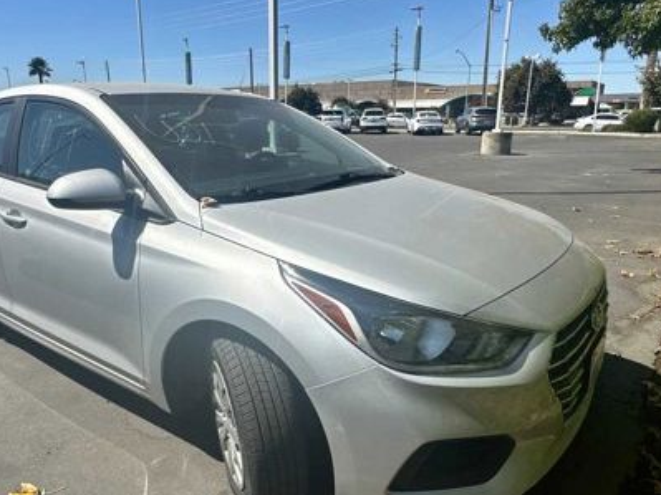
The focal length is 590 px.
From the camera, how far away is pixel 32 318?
3081mm

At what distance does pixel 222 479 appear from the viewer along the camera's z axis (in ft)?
8.60

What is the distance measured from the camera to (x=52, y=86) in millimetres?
3173

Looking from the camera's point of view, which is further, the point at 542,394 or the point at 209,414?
the point at 209,414

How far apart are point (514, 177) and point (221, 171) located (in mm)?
12373

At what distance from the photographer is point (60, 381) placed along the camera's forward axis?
3.45 m

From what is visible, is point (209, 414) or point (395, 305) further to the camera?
point (209, 414)

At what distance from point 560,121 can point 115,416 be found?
7124 cm

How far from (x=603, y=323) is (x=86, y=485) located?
2.42m

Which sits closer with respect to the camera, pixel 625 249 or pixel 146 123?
pixel 146 123

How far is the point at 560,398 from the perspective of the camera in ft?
6.93

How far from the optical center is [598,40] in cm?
1402

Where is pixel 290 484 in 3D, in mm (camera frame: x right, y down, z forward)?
(-151, 879, 2144)

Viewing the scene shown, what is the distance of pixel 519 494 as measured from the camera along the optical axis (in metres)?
2.05

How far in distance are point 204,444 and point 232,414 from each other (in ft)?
2.68

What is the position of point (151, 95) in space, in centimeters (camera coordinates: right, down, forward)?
(-97, -82, 311)

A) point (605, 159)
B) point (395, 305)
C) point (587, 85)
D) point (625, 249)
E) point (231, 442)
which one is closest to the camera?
point (395, 305)

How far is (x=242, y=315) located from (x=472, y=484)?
970 millimetres

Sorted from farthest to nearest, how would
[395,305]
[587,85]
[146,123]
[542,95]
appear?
[587,85] → [542,95] → [146,123] → [395,305]

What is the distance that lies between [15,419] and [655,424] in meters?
3.39

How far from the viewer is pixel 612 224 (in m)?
8.46

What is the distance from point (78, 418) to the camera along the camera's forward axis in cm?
307

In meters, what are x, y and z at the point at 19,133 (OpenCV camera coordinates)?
(-1.77, -0.65, 3.23)
